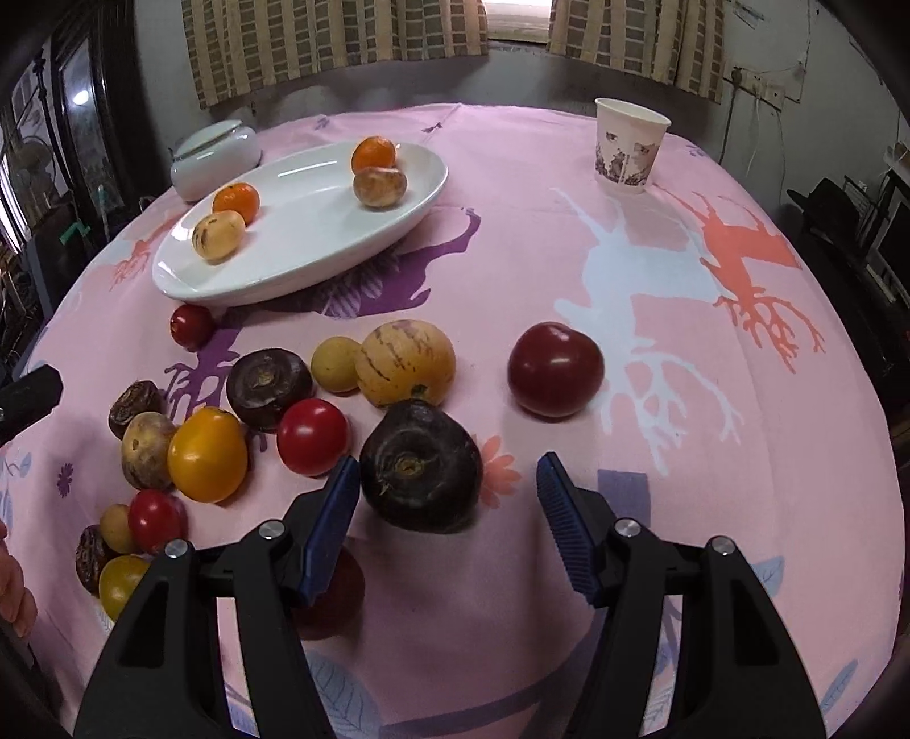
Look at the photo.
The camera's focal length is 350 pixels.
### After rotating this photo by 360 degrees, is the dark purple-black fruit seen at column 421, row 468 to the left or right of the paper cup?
Left

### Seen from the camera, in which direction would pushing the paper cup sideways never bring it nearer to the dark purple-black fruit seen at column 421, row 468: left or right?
Right

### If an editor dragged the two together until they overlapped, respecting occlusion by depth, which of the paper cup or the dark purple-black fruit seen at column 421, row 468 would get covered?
The paper cup

